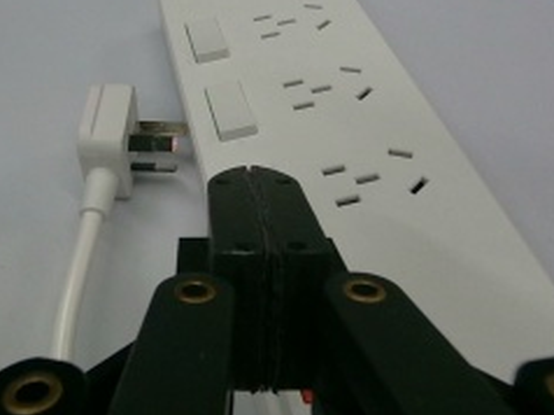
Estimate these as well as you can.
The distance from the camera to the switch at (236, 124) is eighteen centimetres.
